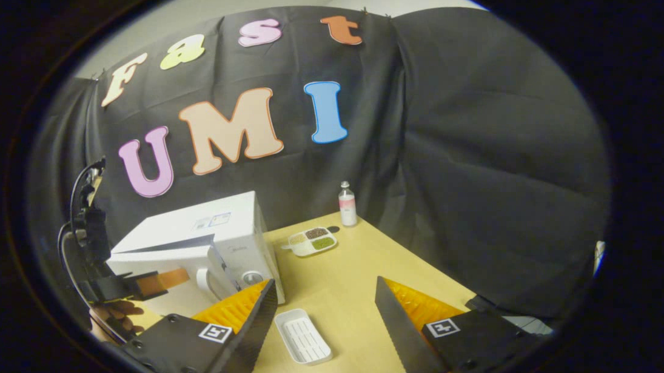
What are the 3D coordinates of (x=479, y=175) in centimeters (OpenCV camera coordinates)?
(54.1, -5.9, 55.4)

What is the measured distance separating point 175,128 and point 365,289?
2.860ft

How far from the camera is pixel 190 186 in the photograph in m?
0.60

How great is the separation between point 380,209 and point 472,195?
0.47 m

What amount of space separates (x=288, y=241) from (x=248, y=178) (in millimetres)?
311

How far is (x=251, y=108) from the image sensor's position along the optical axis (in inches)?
24.75

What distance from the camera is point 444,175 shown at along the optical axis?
2.311 feet

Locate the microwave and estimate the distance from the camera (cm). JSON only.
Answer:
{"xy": [219, 224], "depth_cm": 34.5}

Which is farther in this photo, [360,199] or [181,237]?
[360,199]

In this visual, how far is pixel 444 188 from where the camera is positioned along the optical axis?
0.71 m

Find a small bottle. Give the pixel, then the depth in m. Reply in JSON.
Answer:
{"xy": [348, 203], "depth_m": 0.692}

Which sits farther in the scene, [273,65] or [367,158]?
[367,158]

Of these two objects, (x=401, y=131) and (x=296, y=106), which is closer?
(x=296, y=106)

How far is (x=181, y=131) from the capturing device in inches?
21.18

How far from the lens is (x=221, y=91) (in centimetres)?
56.4

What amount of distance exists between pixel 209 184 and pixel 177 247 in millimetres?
421

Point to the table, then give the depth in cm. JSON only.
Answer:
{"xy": [358, 270], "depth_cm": 46.9}

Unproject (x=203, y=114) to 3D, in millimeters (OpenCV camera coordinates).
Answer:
(-472, -322, 558)

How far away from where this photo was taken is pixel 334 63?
2.277 feet

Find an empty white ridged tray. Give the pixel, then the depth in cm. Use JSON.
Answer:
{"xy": [302, 336], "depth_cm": 25.5}

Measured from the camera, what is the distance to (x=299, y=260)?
550 mm
